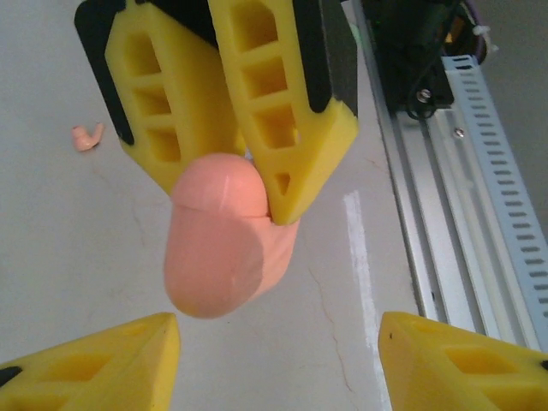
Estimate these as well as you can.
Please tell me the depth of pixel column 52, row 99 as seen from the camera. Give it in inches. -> 12.3 inches
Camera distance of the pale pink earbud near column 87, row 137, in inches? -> 11.3 inches
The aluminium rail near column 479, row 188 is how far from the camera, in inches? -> 12.3 inches
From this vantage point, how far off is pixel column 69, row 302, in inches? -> 9.8 inches
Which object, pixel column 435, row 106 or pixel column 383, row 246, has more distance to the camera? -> pixel column 435, row 106
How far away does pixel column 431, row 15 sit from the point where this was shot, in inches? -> 12.5 inches
